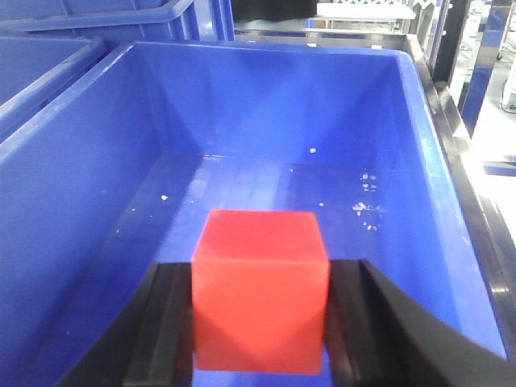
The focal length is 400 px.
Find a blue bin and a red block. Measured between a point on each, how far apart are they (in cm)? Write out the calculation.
Blue bin: at (172, 132), depth: about 57.2 cm
Red block: at (260, 266), depth: about 10.0 cm
Gap in the image plane: about 15.1 cm
Depth gap = 57.2 - 10.0 = 47.2 cm
Distance = sqrt(gap in the image plane^2 + depth gap^2) = sqrt(15.1^2 + 47.2^2) = 49.6 cm
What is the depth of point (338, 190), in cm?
51.8
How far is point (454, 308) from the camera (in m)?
0.209
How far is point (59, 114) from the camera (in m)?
0.368
